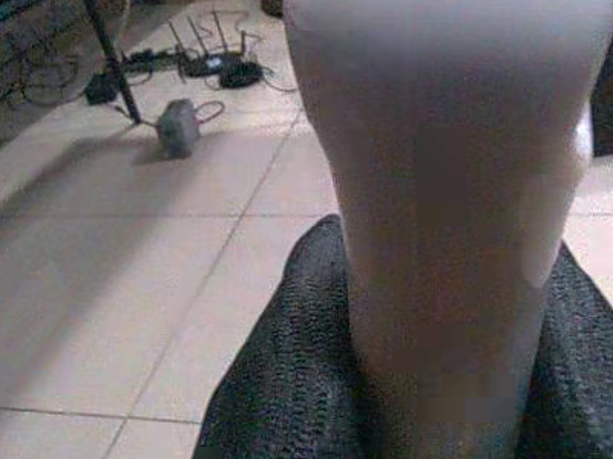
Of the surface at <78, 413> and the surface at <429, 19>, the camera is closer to the surface at <429, 19>.
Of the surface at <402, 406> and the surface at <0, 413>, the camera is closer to the surface at <402, 406>.
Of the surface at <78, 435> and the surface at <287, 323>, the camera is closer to the surface at <287, 323>.
